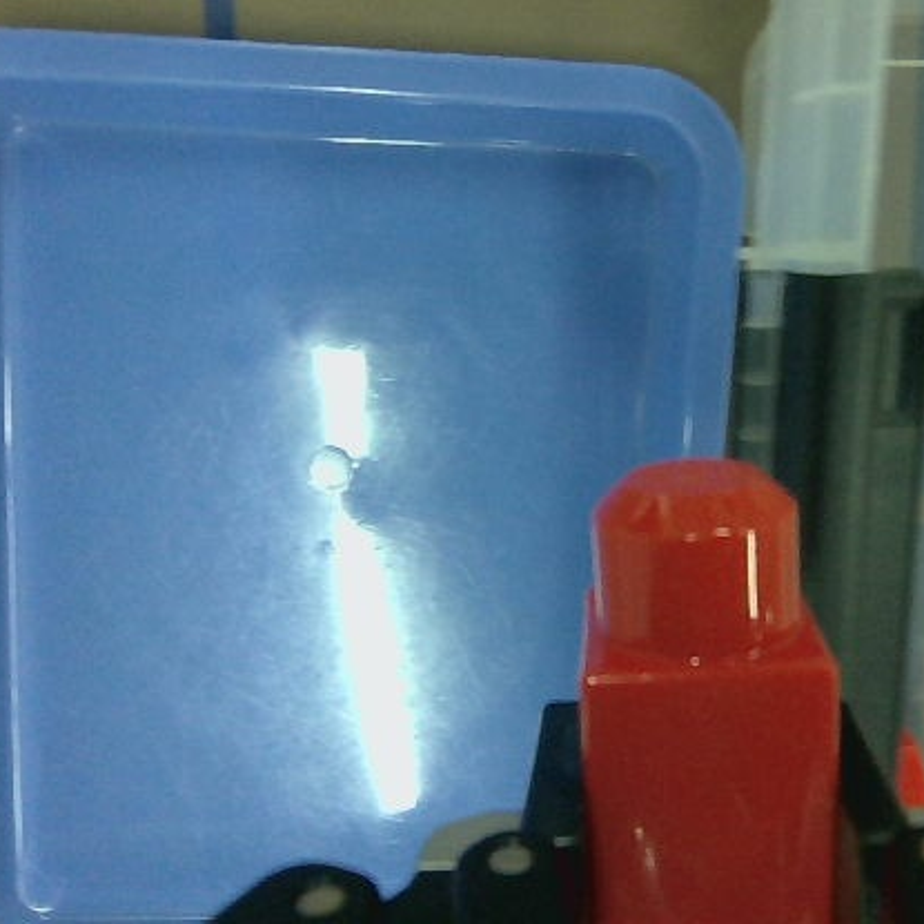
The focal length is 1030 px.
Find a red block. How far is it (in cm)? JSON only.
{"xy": [711, 673], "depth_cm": 12.3}
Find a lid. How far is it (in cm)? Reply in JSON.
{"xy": [290, 343], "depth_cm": 34.7}
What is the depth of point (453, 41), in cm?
33.7
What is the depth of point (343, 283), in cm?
34.6
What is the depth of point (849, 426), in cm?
18.9
